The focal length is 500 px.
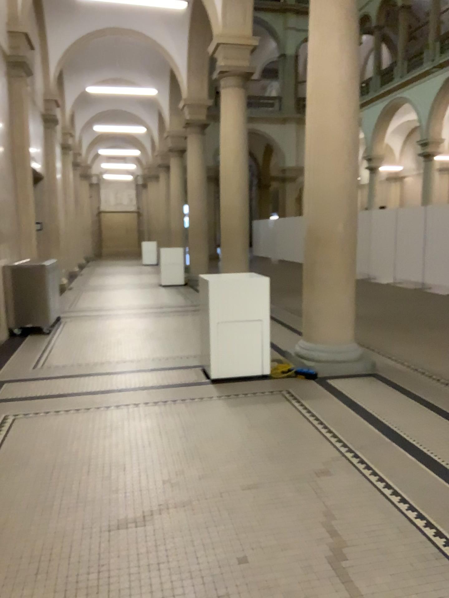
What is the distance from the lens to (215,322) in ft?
15.7

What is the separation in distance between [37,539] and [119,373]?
255cm

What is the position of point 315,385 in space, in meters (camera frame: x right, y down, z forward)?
(0.83, 0.81, 4.64)

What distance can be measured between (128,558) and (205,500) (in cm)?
58

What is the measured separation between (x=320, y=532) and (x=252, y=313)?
2.65m

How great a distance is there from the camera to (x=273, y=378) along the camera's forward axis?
4867 mm

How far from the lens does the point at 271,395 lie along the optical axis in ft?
14.5

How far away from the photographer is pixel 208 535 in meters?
2.43

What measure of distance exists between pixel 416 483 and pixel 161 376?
2.68 metres

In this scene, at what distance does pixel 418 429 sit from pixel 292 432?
907 millimetres

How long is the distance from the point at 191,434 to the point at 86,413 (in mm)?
976

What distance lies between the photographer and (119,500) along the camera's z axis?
275cm

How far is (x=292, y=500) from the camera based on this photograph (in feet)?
8.93

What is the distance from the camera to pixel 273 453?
3299 mm

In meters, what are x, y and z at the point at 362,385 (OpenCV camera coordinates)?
(1.25, 0.80, 4.58)

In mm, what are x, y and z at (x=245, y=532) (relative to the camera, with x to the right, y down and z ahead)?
(98, 1143, 2438)

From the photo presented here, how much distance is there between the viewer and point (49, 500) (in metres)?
2.76

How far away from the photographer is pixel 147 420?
3873 millimetres
